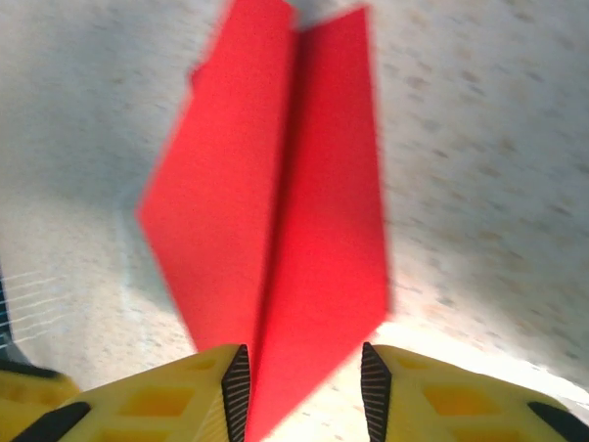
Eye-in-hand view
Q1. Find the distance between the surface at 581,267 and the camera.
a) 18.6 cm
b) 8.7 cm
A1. b)

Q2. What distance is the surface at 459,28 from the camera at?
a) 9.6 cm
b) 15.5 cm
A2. a)

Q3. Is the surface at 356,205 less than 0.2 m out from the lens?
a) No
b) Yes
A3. b)

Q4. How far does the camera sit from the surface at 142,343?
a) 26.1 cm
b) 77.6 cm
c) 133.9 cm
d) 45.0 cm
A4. a)

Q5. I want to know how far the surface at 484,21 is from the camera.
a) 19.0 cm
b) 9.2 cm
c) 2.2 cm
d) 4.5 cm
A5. b)

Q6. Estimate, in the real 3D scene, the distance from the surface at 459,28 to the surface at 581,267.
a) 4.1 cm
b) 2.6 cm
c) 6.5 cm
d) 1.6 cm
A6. c)

